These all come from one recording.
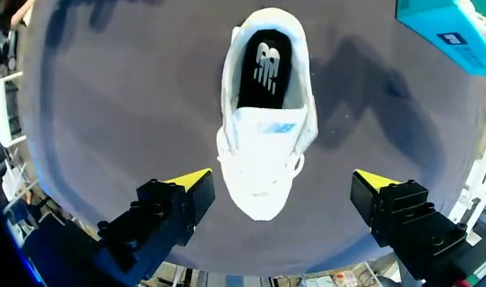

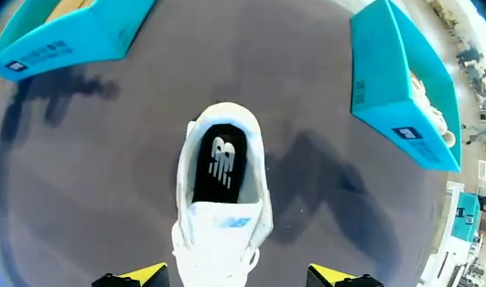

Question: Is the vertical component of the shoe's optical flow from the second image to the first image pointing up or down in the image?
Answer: up

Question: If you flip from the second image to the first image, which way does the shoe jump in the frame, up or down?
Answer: up

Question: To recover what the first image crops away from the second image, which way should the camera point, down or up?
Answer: up

